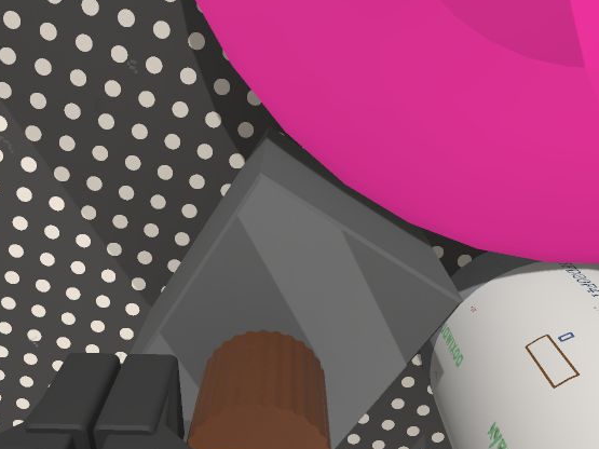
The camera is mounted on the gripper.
Question: Of the two, the spot at pixel (385, 114) and the box at (303, 282), which is closest to the camera?
Answer: The box at (303, 282).

Question: Of the spot at pixel (98, 1) and the cap at (266, 409), which has the smaller depth?
Answer: The cap at (266, 409).

Question: What is the distance between the camera and the spot at pixel (331, 350) (m)?
Answer: Roughly 0.125m.

Question: Distance of the cap at (266, 409) relative to the box at (303, 282) (m)?
Answer: Roughly 0.029m.

Question: which of the spot at pixel (72, 321) and the spot at pixel (371, 30) does the camera see from farther away
Answer: The spot at pixel (72, 321).

Question: For this image, determine the depth of the spot at pixel (257, 124). [m]
Answer: Roughly 0.156m.

